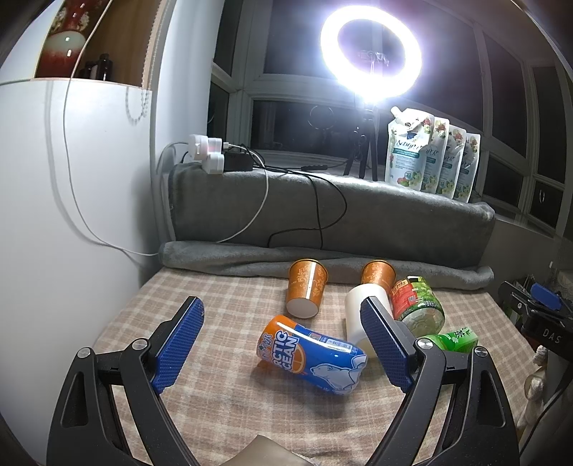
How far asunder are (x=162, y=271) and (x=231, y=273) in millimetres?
151

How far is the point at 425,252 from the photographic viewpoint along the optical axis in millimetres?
432

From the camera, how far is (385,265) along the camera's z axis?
0.373 meters

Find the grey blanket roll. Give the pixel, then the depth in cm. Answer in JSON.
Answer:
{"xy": [229, 256], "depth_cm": 41.5}

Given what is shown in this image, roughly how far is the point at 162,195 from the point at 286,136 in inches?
33.30

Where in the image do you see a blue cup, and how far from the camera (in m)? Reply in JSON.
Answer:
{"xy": [311, 352], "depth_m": 0.213}

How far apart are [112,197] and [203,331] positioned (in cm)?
28.3

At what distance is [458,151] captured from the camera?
42.7 centimetres

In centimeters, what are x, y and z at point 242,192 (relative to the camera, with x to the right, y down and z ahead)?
(-7.6, -9.0, 41.6)

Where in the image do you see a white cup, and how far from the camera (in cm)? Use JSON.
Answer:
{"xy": [354, 308], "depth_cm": 28.9}

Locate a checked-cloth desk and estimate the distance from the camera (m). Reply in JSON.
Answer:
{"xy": [222, 297], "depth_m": 0.363}

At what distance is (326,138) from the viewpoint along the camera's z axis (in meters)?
1.075

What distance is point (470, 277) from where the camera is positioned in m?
0.383

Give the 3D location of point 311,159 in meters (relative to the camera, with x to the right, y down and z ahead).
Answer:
(0.154, -0.415, 1.104)

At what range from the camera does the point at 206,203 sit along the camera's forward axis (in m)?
0.431

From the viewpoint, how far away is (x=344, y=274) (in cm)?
41.4

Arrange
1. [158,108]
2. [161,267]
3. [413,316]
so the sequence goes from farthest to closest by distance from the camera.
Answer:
[161,267]
[158,108]
[413,316]

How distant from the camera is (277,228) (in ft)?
1.442

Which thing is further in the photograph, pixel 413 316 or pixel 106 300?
pixel 106 300

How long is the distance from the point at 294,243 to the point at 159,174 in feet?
1.090

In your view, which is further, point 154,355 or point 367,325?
point 367,325

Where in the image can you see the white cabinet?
(72, 214)
